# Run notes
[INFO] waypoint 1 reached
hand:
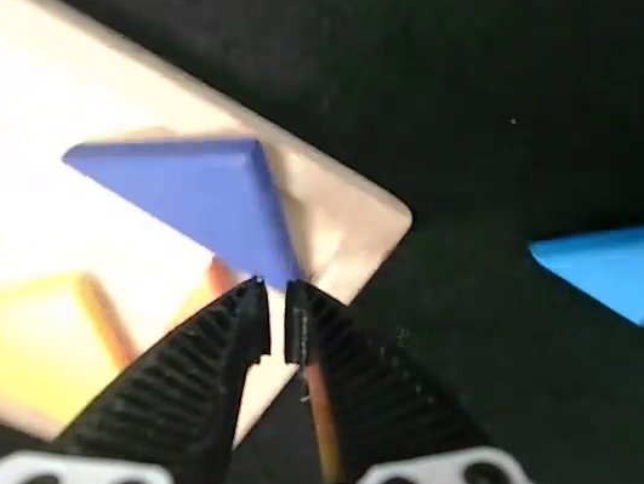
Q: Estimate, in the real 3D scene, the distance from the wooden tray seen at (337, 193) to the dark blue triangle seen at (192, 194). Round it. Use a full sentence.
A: The 3D distance between the wooden tray seen at (337, 193) and the dark blue triangle seen at (192, 194) comes to 3 centimetres.
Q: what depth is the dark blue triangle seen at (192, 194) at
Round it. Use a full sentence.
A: In this image, the depth of the dark blue triangle seen at (192, 194) is roughly 12 centimetres.
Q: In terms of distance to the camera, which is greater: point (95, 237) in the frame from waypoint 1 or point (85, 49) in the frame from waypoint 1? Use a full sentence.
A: Of the pair point (95, 237) in the frame from waypoint 1 and point (85, 49) in the frame from waypoint 1, the one farther out is point (95, 237) in the frame from waypoint 1.
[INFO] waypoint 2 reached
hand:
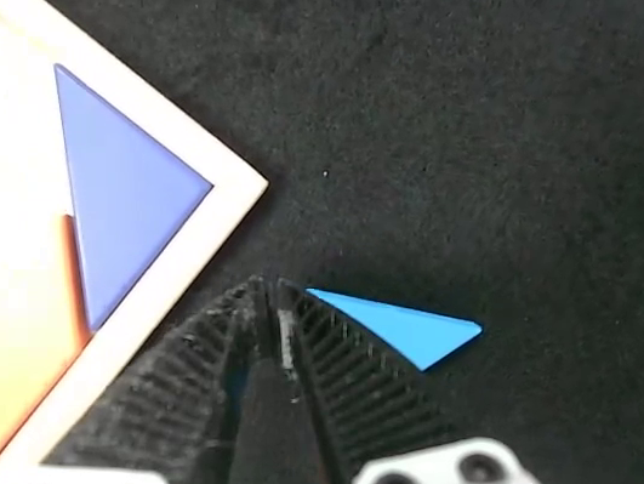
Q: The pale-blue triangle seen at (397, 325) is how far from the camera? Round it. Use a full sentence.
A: The pale-blue triangle seen at (397, 325) is at a depth of 15 centimetres.
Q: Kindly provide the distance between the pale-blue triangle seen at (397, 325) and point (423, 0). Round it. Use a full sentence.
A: The vector from the pale-blue triangle seen at (397, 325) to point (423, 0) has a length of 9 centimetres.
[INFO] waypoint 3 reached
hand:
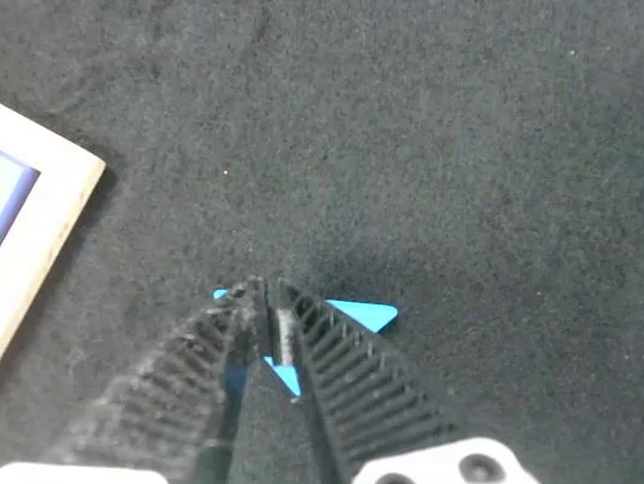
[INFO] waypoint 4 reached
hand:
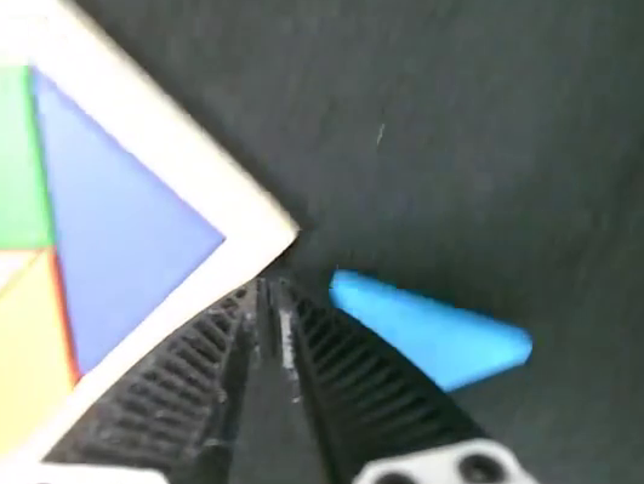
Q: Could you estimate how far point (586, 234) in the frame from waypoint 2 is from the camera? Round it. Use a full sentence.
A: The distance from the camera to point (586, 234) in the frame from waypoint 2 is 16 centimetres.
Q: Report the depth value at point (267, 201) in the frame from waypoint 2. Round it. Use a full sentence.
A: Along the camera's viewing axis, point (267, 201) in the frame from waypoint 2 is 15 centimetres out.
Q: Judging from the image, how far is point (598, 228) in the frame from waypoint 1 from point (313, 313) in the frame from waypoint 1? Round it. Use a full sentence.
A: Going straight from point (598, 228) in the frame from waypoint 1 to point (313, 313) in the frame from waypoint 1 covers 7 centimetres.
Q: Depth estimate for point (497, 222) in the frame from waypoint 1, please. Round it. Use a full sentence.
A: The distance from the camera to point (497, 222) in the frame from waypoint 1 is 14 centimetres.
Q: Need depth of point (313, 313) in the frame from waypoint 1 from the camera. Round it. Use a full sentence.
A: The camera's distance to point (313, 313) in the frame from waypoint 1 comes out to 12 centimetres.
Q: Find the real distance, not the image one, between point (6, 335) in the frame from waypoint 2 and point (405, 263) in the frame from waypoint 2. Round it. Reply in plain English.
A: Straight-line distance, point (6, 335) in the frame from waypoint 2 to point (405, 263) in the frame from waypoint 2: 11 centimetres.
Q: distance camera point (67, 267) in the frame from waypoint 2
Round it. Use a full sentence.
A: The image puts point (67, 267) in the frame from waypoint 2 at a depth of 14 centimetres.
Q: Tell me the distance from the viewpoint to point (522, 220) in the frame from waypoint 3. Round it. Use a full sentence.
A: The camera sees point (522, 220) in the frame from waypoint 3 at a depth of 16 centimetres.
